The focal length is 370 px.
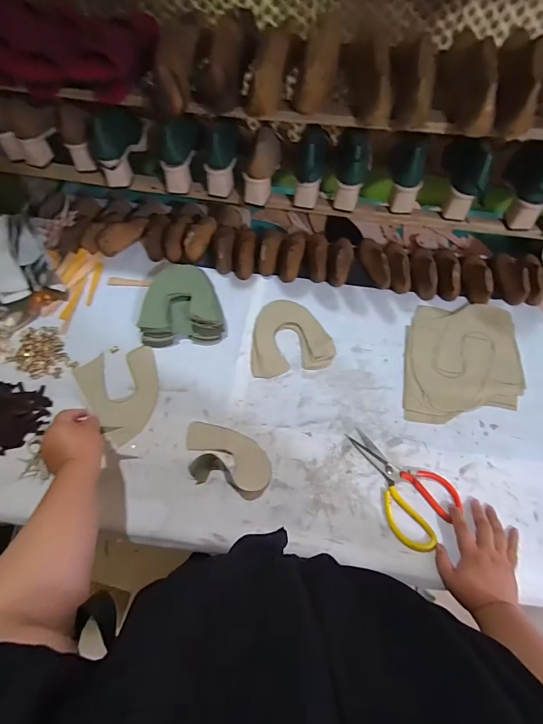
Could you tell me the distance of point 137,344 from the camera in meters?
0.777

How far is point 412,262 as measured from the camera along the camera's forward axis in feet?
2.654

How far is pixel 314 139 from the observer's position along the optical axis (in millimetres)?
696

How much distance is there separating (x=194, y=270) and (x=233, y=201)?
181mm

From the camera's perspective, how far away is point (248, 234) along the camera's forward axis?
878 millimetres

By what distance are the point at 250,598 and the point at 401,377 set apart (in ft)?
1.811

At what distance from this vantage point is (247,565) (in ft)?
1.017

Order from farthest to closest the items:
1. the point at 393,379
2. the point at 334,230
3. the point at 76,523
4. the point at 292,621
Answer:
the point at 334,230
the point at 393,379
the point at 76,523
the point at 292,621

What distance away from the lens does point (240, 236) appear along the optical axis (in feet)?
2.855

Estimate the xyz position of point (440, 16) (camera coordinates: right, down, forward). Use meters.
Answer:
(0.340, -0.695, 0.738)

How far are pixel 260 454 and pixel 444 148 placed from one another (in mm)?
705

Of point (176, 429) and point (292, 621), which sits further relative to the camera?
point (176, 429)

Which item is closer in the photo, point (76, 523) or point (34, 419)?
point (76, 523)

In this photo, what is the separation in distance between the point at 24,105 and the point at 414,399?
1011mm

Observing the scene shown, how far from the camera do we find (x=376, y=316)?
793 mm

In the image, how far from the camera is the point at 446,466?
25.60 inches

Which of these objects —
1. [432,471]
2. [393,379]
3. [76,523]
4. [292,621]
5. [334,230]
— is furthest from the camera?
[334,230]

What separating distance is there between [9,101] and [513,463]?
124.7 cm

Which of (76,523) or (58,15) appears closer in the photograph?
(76,523)

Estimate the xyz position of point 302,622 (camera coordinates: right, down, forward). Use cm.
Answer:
(2.2, 18.1, 25.4)

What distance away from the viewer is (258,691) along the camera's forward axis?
0.738 feet

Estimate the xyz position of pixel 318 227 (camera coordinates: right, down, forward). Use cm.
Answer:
(13.9, -40.1, 109.2)

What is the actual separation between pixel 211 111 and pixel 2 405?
66.8 centimetres
